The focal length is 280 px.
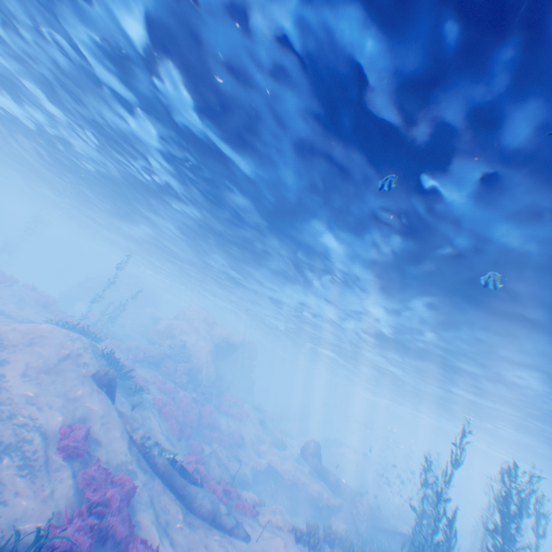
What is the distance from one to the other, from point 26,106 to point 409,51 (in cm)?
2118

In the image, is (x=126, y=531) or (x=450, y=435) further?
(x=450, y=435)

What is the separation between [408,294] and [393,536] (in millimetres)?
18143

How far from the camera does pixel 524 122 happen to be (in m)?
5.48

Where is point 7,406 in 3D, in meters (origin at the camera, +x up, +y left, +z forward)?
(-4.63, 9.52, 9.78)

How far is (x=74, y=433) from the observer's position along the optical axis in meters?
10.2

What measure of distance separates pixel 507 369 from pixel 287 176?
16.1m

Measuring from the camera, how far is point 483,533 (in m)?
14.6

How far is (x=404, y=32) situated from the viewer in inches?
204

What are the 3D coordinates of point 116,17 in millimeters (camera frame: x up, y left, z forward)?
(7466, 4599, 7977)

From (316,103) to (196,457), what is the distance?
691 inches

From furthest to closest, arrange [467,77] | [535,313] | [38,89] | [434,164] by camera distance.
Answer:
[38,89] → [535,313] → [434,164] → [467,77]

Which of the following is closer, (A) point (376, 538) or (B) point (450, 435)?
(A) point (376, 538)

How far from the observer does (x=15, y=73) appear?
1355 centimetres

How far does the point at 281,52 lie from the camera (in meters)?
6.58

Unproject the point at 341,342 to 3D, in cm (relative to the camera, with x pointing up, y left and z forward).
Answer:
(-699, -681, 2888)

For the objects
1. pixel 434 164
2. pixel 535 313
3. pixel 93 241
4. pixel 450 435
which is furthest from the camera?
pixel 93 241

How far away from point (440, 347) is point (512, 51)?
16191mm

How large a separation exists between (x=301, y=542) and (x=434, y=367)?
1469cm

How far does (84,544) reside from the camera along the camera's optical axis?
7141 mm

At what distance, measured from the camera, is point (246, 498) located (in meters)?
14.6

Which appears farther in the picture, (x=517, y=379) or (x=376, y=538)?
(x=376, y=538)

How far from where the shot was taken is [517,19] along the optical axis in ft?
14.4
